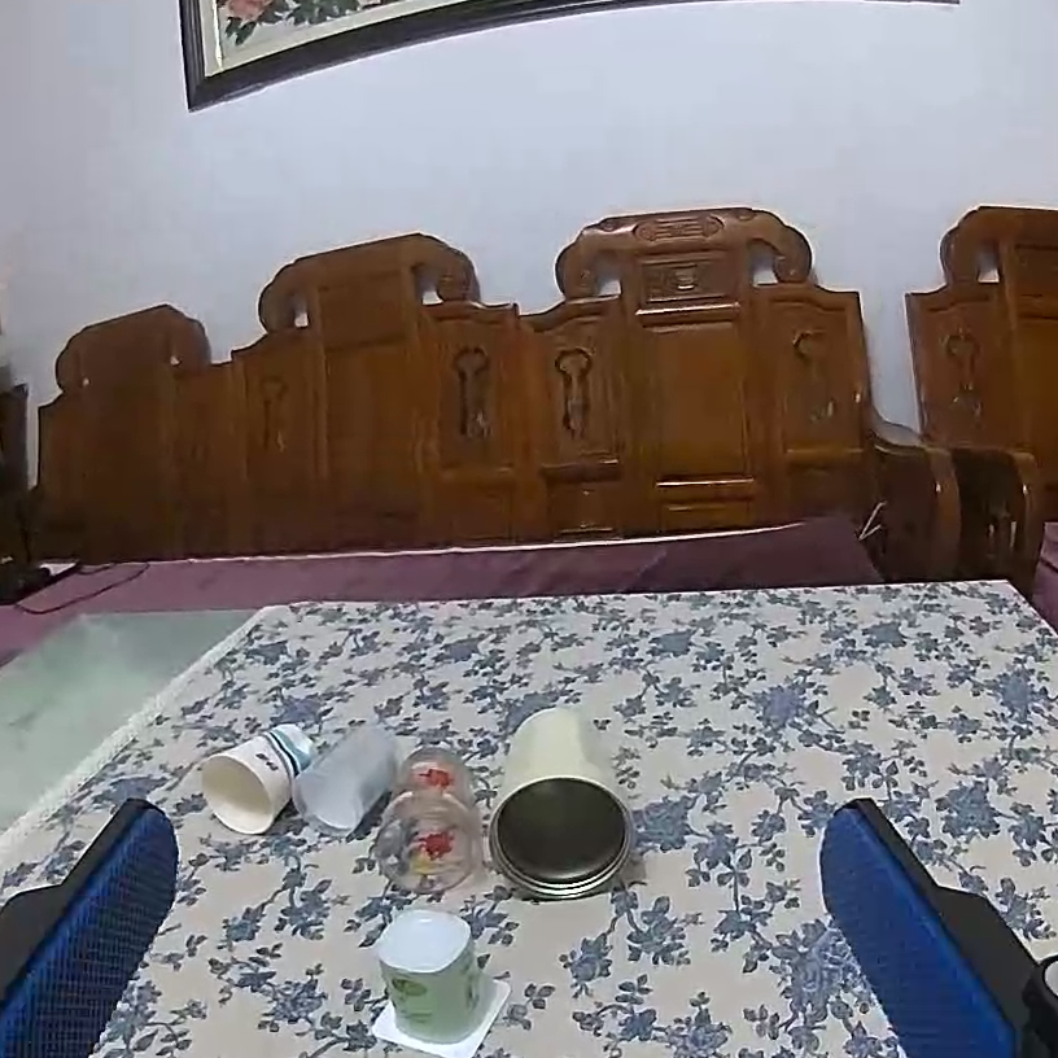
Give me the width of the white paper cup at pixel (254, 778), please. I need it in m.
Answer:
0.066 m
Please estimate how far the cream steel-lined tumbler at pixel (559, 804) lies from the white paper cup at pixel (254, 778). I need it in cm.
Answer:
23.7 cm
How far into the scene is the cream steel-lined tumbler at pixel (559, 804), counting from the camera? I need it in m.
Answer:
0.504 m
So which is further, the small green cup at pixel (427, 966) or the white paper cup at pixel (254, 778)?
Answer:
the white paper cup
